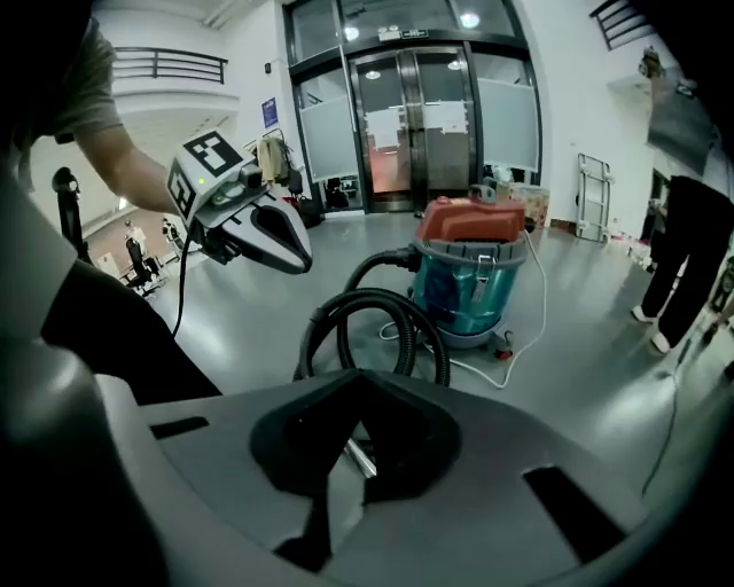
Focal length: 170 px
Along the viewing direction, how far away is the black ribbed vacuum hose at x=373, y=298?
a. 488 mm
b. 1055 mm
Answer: a
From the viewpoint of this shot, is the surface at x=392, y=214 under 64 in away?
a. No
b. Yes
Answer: a
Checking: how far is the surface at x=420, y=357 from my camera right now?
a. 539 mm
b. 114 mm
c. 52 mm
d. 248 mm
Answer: a
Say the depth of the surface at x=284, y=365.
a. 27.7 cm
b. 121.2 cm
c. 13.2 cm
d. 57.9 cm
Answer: d
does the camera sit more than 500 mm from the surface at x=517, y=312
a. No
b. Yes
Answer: b
